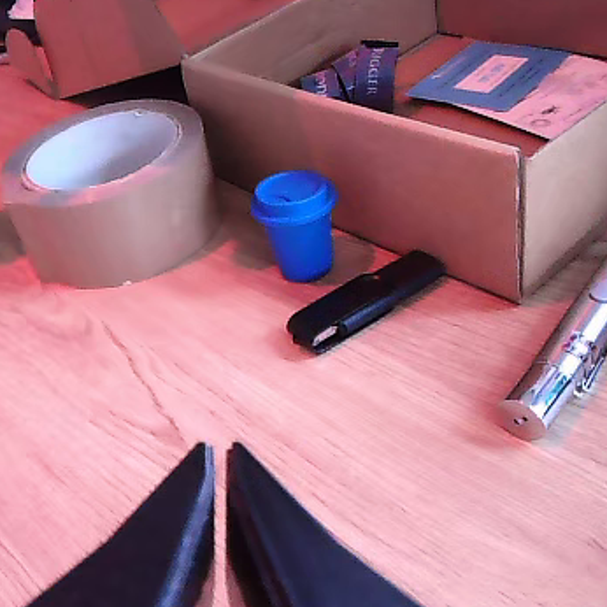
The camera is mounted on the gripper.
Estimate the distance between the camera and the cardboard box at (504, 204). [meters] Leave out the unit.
0.291

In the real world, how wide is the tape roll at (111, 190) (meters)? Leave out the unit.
0.101

